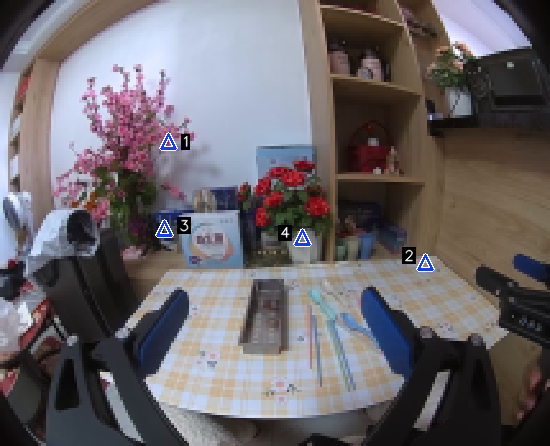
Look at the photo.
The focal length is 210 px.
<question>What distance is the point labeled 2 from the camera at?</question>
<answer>750 mm.</answer>
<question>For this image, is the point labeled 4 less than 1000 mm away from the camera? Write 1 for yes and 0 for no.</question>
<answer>1</answer>
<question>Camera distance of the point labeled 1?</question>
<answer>886 mm.</answer>
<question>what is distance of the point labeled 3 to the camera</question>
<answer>1078 mm.</answer>
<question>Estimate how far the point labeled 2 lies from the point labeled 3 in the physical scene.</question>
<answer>1331 mm.</answer>
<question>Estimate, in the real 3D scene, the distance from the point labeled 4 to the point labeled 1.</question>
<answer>782 mm.</answer>
